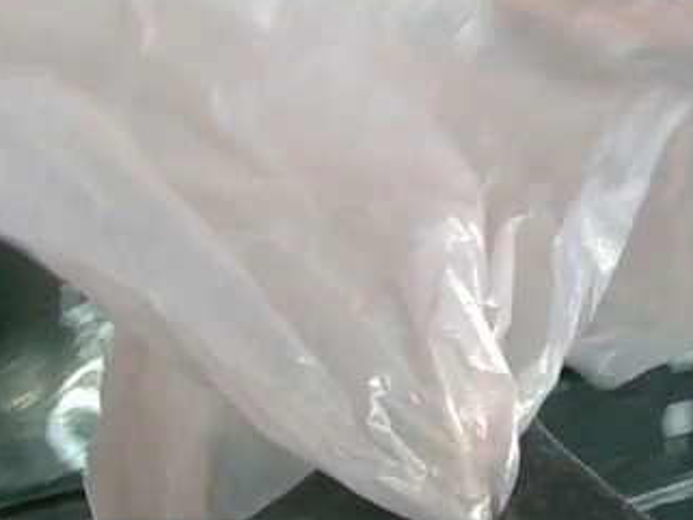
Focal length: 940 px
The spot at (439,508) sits 8.8 cm from the camera.
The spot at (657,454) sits 42.3 cm from the camera.
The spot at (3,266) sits 31.3 cm from the camera.
